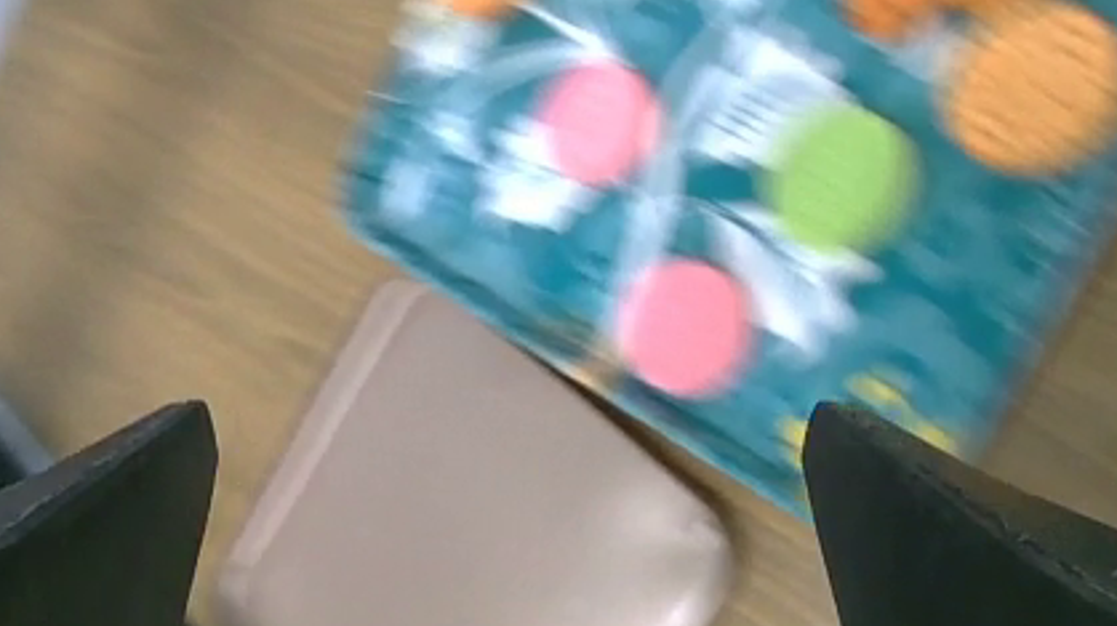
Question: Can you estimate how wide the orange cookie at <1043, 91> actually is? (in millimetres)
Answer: 45 mm

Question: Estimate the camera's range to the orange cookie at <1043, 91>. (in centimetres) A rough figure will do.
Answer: 28 cm

